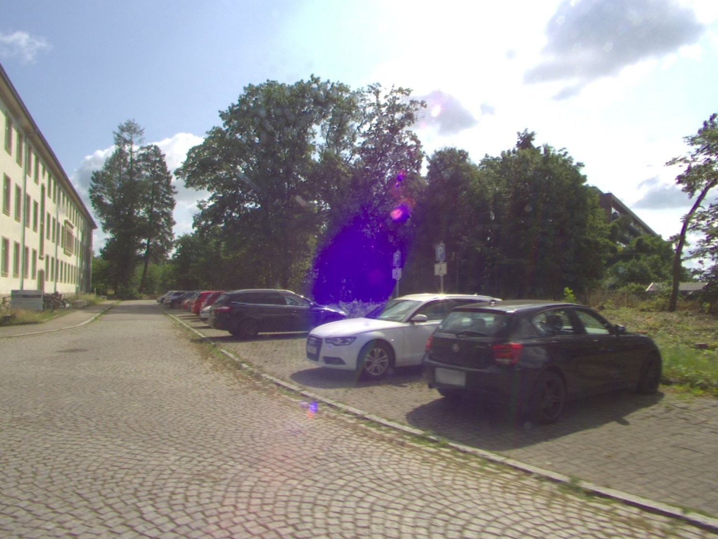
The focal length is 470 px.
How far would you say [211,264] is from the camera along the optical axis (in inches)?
1890

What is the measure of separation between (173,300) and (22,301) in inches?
655

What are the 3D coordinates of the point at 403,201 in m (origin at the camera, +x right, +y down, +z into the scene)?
(5.36, -7.78, 56.79)

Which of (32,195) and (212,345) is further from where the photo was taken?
(32,195)

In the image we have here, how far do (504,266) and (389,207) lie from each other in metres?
14.7

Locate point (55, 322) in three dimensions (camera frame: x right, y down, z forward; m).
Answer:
(-13.28, 2.25, 20.42)

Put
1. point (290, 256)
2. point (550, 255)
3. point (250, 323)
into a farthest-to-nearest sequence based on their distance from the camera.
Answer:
point (290, 256) → point (550, 255) → point (250, 323)

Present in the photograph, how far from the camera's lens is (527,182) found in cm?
5192

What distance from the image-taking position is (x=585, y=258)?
47.8m

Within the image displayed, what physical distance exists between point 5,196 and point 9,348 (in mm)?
20131

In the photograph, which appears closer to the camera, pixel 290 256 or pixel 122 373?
pixel 122 373

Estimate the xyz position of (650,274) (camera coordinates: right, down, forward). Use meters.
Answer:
(38.77, 0.62, 63.47)

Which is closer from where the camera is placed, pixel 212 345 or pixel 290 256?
pixel 212 345

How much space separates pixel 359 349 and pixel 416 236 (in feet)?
180

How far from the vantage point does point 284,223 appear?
4894 cm

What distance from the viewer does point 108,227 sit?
77852 mm

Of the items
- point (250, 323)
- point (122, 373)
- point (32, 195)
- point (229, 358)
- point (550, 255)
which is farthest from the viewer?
point (550, 255)

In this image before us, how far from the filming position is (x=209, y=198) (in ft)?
192

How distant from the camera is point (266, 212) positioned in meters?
50.4

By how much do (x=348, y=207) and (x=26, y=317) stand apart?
2730cm

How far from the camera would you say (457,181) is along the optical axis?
5722 cm

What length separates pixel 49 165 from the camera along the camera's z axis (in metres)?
39.9

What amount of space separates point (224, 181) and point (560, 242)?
35.2 metres
